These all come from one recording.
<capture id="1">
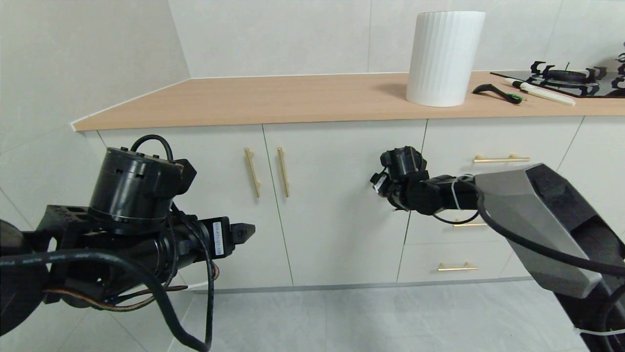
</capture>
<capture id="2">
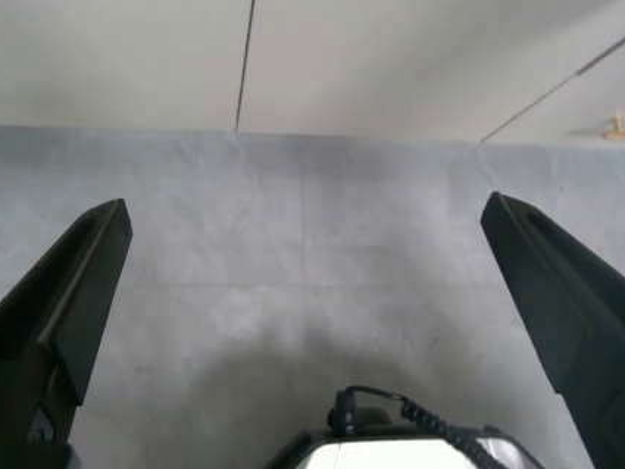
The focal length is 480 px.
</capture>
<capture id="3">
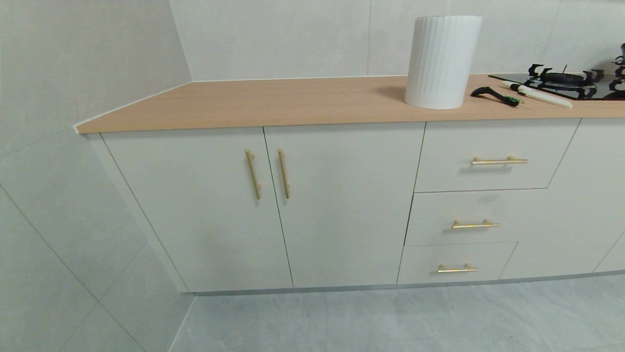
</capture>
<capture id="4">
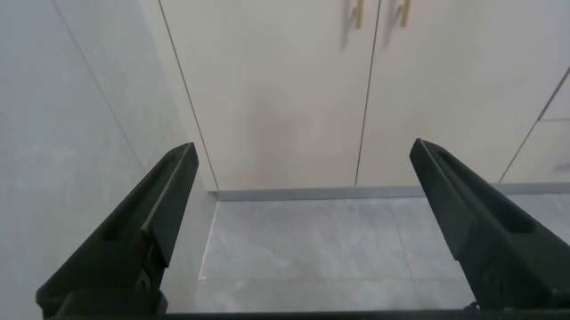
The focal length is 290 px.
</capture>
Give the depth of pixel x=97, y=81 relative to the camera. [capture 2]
45.9 centimetres
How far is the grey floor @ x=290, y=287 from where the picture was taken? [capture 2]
76.7 centimetres
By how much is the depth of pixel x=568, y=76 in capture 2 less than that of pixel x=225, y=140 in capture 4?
17.1 centimetres
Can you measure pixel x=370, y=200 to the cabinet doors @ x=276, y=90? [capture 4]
46.8 centimetres
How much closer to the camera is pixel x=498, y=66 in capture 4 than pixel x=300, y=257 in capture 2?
22.5 centimetres
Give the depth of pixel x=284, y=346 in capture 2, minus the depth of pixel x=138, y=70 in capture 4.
27.8 centimetres
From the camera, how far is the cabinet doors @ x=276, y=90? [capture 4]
58.8 centimetres
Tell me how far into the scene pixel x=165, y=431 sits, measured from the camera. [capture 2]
71.3 centimetres
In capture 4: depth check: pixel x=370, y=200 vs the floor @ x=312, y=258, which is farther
pixel x=370, y=200
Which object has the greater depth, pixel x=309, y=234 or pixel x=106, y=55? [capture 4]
pixel x=309, y=234
